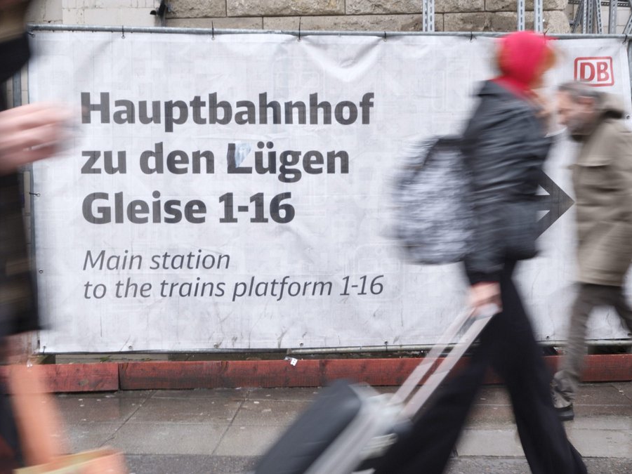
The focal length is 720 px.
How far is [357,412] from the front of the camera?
2298mm

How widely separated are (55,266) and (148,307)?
32.0 inches

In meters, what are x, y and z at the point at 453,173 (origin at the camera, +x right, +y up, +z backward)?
(0.58, 0.27, -3.04)

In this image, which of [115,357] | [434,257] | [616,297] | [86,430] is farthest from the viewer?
[115,357]

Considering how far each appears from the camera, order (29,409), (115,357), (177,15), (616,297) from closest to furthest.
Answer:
1. (29,409)
2. (616,297)
3. (115,357)
4. (177,15)

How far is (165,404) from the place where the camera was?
18.5 ft

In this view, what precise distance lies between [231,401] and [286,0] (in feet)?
15.6

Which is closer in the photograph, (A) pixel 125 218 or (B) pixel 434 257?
(B) pixel 434 257

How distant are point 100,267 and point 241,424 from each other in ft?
5.79

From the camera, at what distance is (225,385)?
5964 mm

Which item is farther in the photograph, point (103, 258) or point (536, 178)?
point (103, 258)

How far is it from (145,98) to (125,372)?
2213 millimetres

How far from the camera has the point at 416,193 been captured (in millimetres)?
3018

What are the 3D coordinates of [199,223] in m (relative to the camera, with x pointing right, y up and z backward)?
(-0.94, 0.11, -5.86)

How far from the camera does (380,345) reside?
595 centimetres

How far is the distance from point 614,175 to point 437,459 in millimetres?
2342

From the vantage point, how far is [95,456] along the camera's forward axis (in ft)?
5.12

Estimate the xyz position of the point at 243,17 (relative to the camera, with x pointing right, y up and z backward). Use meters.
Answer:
(-0.83, 2.52, -8.34)

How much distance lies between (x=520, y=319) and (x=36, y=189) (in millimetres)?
4254

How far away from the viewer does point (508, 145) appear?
2921 millimetres

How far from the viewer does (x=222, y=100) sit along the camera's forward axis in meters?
5.83

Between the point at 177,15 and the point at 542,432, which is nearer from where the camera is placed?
the point at 542,432

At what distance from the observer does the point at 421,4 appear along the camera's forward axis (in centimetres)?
821
